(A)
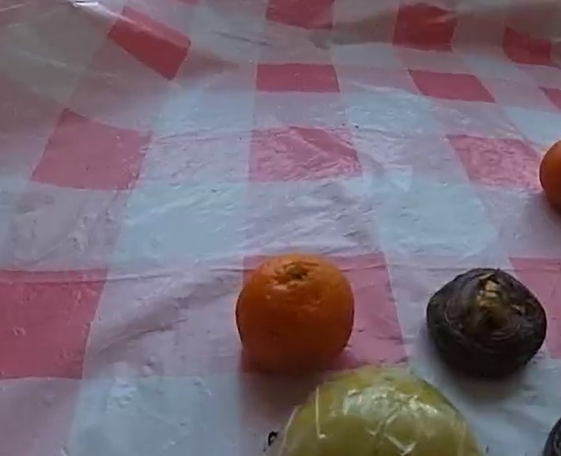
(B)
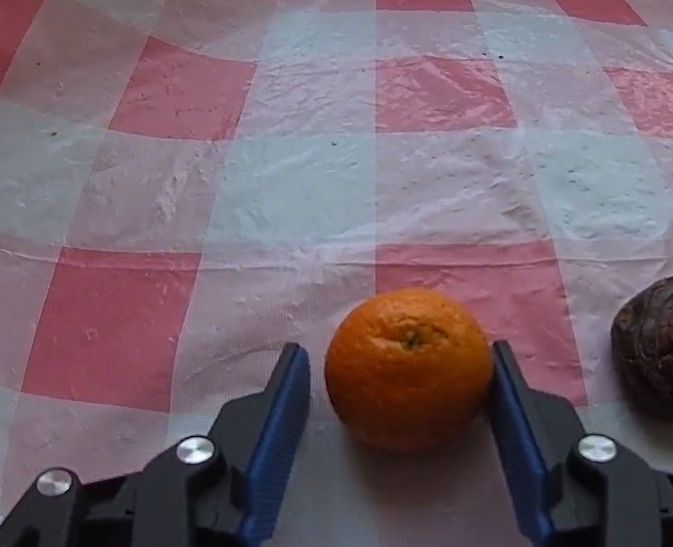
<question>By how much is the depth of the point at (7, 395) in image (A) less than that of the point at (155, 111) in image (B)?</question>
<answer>3.7 centimeters</answer>
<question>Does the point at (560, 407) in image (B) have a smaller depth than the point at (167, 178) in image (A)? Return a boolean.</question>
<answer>true</answer>
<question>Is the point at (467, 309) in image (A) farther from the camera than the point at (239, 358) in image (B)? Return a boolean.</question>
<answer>true</answer>
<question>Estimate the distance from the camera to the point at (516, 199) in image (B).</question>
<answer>15.9 centimeters</answer>
